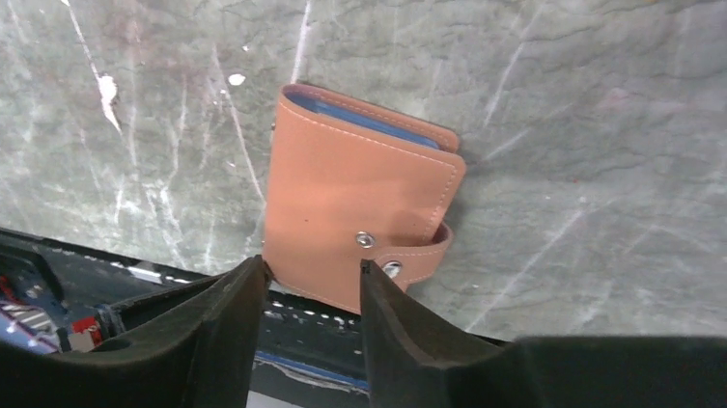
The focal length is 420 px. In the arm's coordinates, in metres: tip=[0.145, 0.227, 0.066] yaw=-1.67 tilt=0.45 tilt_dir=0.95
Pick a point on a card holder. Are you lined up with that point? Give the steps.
Card holder: pixel (367, 168)
Going straight down, the gripper lands at: (346, 206)
Gap right in the image ≈ 0.007 m
Gap up in the image ≈ 0.020 m
Image right, in the arm's axes = (cos(yaw), sin(yaw)) = (cos(-1.67), sin(-1.67)) = (-0.099, -0.995)
Image up, in the arm's axes = (-sin(yaw), cos(yaw)) = (0.995, -0.099)
Move = gap right × image right + gap up × image up = 0.007 × (-0.099, -0.995) + 0.020 × (0.995, -0.099) = (0.019, -0.009) m
New position = tip + move = (0.145, 0.227) + (0.019, -0.009) = (0.164, 0.218) m
Length of the move = √(0.019² + (-0.009)²) = 0.021 m
Lined up (within 0.02 m)? 0.021 ≥ 0.02, so no
